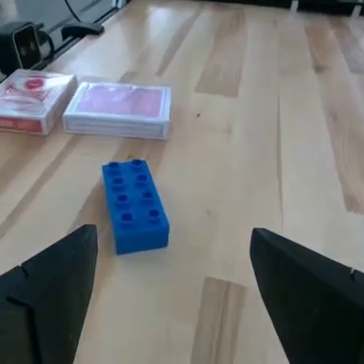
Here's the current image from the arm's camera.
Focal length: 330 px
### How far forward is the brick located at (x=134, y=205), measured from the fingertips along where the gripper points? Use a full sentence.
The brick located at (x=134, y=205) lies ahead of the gripper tips, along the gripper axis, by 3.5in.

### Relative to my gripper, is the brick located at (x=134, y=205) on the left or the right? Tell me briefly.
The brick located at (x=134, y=205) lies to the gripper's left.

